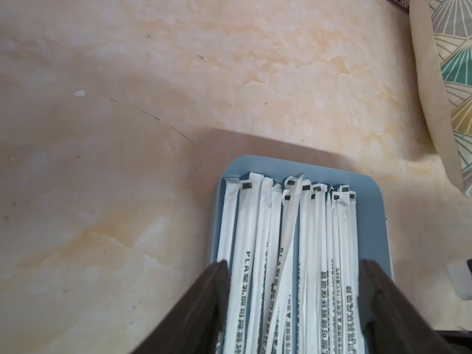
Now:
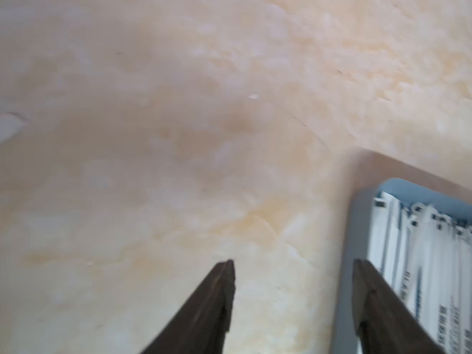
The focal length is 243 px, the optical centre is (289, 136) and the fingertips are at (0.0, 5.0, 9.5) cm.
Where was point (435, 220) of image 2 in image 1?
[308, 191]
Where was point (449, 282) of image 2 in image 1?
[328, 247]
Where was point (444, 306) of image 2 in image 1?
[325, 271]
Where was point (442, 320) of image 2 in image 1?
[324, 285]
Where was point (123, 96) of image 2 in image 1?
out of view
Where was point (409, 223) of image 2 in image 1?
[283, 199]
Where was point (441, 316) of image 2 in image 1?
[323, 281]
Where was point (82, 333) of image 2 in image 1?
out of view
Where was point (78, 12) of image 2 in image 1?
out of view
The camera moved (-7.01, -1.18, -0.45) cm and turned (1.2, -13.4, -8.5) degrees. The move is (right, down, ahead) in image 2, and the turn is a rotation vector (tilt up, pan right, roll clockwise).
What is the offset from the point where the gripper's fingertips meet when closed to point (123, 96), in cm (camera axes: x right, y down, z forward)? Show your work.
In image 1: out of view, so can't triangulate
Depth by eye ≈ 17.2 cm
Right of the camera ≈ -11.9 cm
Down from the camera ≈ -2.7 cm
Offset = (right, down, depth) - fingertips = (-11.9, -2.7, 17.2) - (0.0, 5.0, 9.5) = (-11.9, -7.7, 7.7) cm
Is that point where the fingertips would close? no
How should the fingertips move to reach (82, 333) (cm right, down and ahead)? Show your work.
In image 1: out of view, so can't triangulate
Depth by eye ≈ 13.9 cm
Right of the camera ≈ -11.9 cm
Down from the camera ≈ 10.6 cm
Offset = (right, down, depth) - fingertips = (-11.9, 10.6, 13.9) - (0.0, 5.0, 9.5) = (-11.9, 5.6, 4.4) cm
Is that point where the fingertips would close? no
